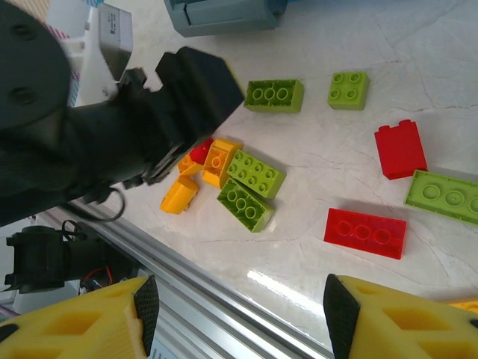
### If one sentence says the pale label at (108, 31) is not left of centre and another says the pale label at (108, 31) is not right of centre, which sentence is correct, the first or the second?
the second

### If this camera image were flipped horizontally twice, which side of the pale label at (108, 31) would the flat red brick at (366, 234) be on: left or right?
right

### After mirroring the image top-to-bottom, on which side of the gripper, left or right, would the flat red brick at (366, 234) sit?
right

